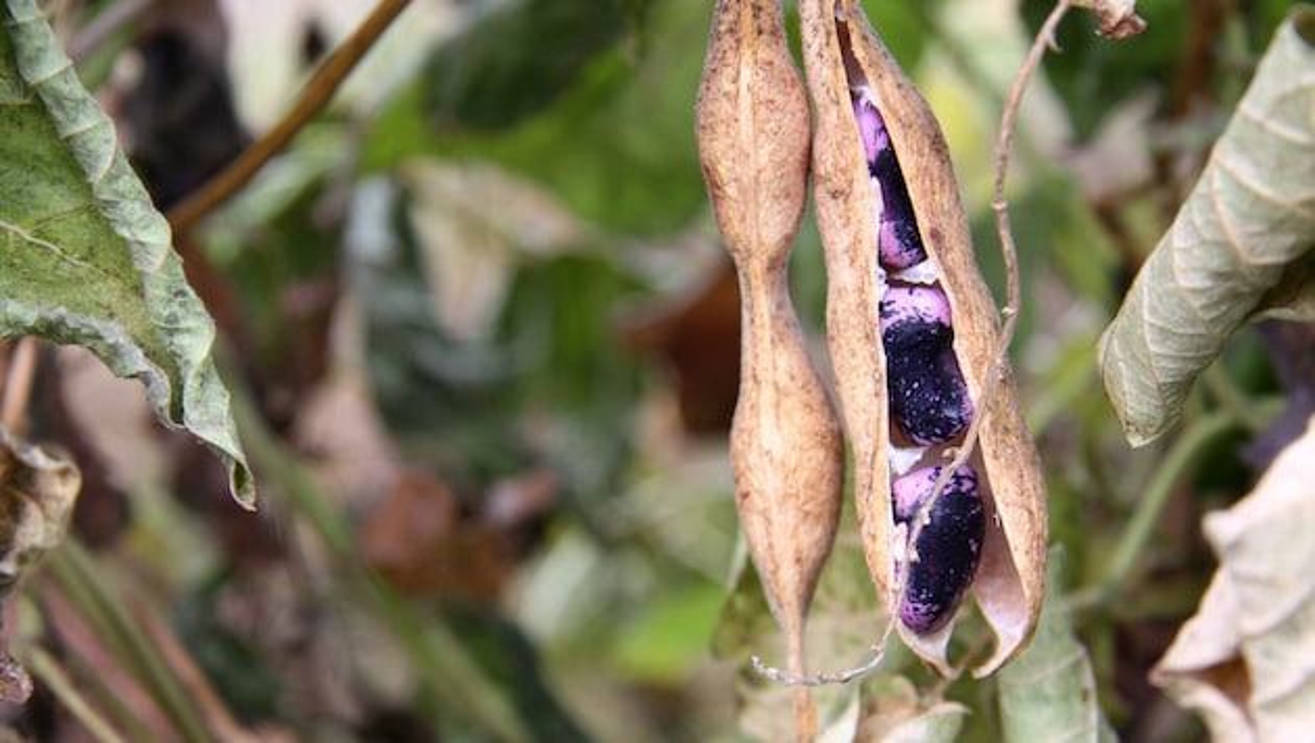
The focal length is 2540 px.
Operator: what length is the speckled purple bean @ (892, 193)
Give it in inches. Reply in plain English.
Robot: The real-world length of the speckled purple bean @ (892, 193) comes to approximately 0.8 in.
